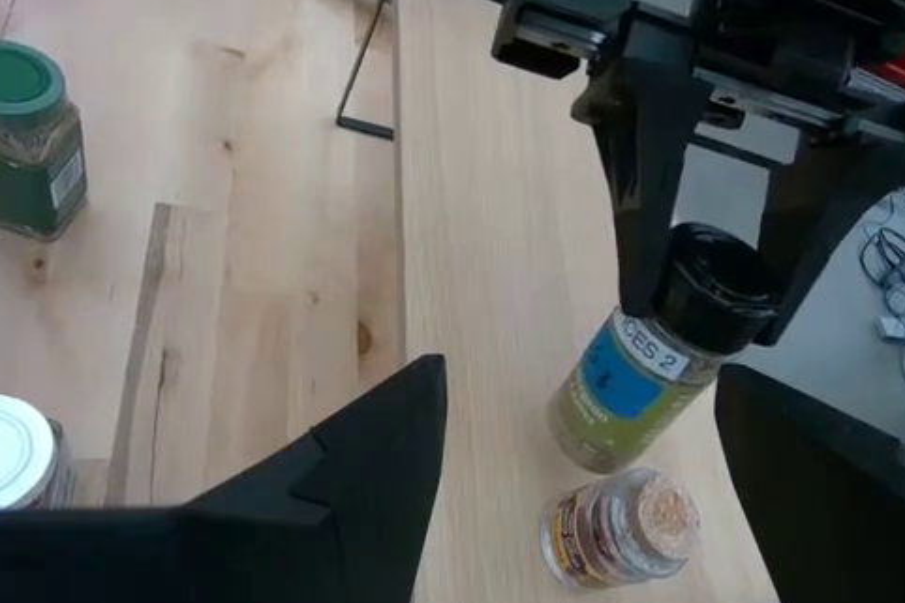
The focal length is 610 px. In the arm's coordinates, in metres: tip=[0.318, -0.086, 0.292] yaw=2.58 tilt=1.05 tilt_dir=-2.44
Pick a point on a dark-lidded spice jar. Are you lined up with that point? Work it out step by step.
Dark-lidded spice jar: pixel (629, 382)
Where the gripper would land, going straight down: (286, 600)
Gap right in the picture: about 0.067 m
Gap up in the picture: about 0.047 m
Picture right, in the arm's axes = (cos(yaw), sin(yaw)) = (cos(2.58), sin(2.58)) = (-0.846, 0.533)
Picture up, in the arm's axes = (-sin(yaw), cos(yaw)) = (-0.533, -0.846)
Move = gap right * picture right + gap up * picture up = 0.067 * (-0.846, 0.533) + 0.047 * (-0.533, -0.846) = (-0.082, -0.004) m
Goal = tip + move = (0.318, -0.086) + (-0.082, -0.004) = (0.236, -0.090) m
Length of the move = sqrt((-0.082)^2 + (-0.004)^2) = 0.082 m
Lined up (within 0.02 m)? 0.082 >= 0.02, so no
